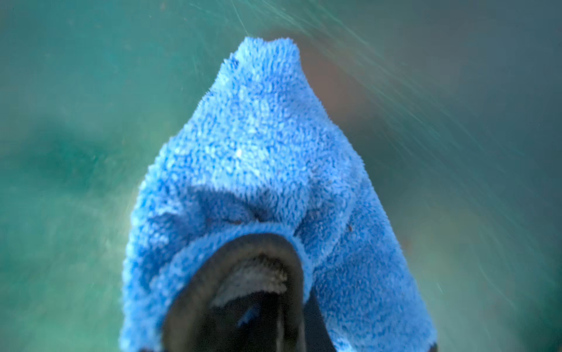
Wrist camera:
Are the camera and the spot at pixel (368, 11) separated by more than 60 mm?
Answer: yes
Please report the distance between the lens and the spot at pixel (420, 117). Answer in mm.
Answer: about 126 mm
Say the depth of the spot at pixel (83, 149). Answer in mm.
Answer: about 134 mm
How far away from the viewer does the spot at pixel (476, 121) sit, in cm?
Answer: about 12.5 cm
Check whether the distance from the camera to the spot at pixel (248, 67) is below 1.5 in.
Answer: no
